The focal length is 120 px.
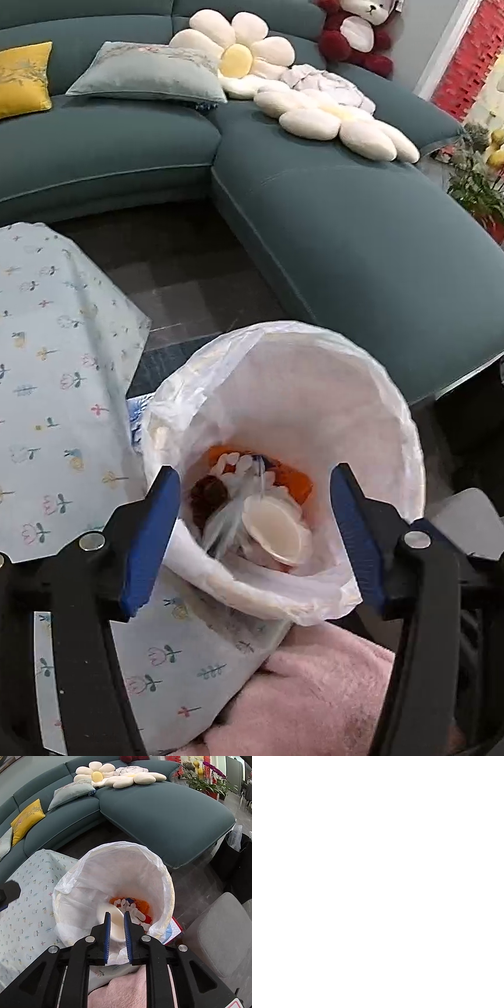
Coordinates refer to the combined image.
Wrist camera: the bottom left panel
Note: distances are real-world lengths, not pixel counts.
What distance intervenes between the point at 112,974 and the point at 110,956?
0.293ft

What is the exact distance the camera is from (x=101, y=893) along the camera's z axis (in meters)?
0.377

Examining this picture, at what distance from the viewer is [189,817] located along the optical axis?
423 mm

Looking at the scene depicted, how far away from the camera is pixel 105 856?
0.295 metres

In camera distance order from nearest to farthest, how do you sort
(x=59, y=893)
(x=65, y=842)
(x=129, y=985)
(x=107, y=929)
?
(x=107, y=929), (x=129, y=985), (x=59, y=893), (x=65, y=842)

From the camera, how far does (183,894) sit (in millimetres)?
661

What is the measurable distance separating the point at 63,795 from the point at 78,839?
51.2 centimetres

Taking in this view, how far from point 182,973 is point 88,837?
48.65 inches

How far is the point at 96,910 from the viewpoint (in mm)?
376

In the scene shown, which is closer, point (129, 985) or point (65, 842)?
point (129, 985)

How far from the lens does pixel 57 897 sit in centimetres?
23.1

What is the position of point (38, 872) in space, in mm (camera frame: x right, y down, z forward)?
(-300, -37, 337)

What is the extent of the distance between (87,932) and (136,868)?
211 millimetres

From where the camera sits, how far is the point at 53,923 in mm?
229

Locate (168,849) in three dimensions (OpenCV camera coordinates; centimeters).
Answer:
(15.9, -12.2, 41.6)

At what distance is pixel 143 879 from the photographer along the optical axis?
0.331 m

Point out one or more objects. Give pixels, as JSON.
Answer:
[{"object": "paper cup", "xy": [113, 921]}, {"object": "black bag", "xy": [247, 872]}, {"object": "grey stool", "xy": [220, 934]}]

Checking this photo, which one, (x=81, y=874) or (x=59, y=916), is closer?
(x=59, y=916)
